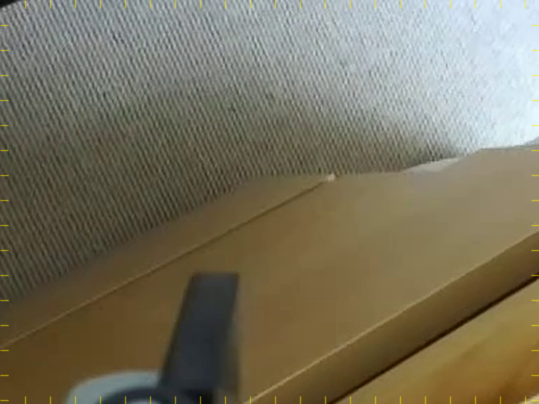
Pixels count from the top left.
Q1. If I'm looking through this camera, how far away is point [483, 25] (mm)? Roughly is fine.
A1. 1303 mm

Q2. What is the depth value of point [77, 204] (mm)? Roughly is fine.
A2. 1109 mm

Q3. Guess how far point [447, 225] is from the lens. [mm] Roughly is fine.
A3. 566 mm

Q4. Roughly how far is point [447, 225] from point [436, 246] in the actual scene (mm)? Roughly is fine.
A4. 38 mm

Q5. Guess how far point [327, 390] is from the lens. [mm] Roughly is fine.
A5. 432 mm

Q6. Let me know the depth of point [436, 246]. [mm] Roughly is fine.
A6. 532 mm

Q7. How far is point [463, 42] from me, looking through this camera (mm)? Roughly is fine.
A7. 1292 mm

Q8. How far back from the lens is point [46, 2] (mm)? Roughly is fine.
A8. 1096 mm

